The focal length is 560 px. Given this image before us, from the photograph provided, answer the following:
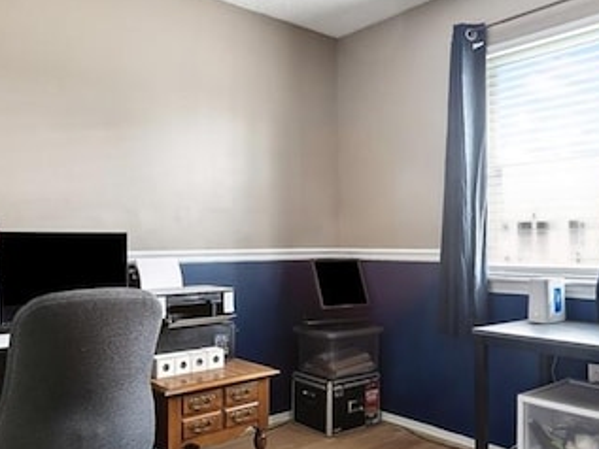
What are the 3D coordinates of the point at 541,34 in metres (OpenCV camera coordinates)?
(1.24, -0.96, 2.98)

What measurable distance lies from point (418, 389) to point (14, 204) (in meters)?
2.48

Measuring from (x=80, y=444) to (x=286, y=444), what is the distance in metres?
1.73

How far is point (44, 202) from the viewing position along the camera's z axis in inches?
109

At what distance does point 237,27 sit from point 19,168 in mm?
1622

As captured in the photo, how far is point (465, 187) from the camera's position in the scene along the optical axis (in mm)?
3096

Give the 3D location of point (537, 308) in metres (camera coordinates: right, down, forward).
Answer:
(1.10, 0.40, 2.60)

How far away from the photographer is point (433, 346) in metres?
3.35

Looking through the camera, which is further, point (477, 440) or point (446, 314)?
point (446, 314)

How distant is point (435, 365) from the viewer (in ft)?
10.9

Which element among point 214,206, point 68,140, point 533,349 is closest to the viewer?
point 533,349

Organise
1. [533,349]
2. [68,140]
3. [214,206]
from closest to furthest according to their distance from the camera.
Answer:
1. [533,349]
2. [68,140]
3. [214,206]

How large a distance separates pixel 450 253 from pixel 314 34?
6.12 ft

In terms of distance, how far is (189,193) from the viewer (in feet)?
10.9

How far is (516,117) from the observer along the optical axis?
311 centimetres

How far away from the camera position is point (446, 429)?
10.6 ft

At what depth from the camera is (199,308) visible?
276 centimetres

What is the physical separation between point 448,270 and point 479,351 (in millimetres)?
804

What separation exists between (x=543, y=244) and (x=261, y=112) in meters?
1.88

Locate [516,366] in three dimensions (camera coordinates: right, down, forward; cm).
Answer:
(115, 76, 292)

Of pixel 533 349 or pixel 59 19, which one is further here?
pixel 59 19

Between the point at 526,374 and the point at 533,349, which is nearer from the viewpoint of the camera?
the point at 533,349

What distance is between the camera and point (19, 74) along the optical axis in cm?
273
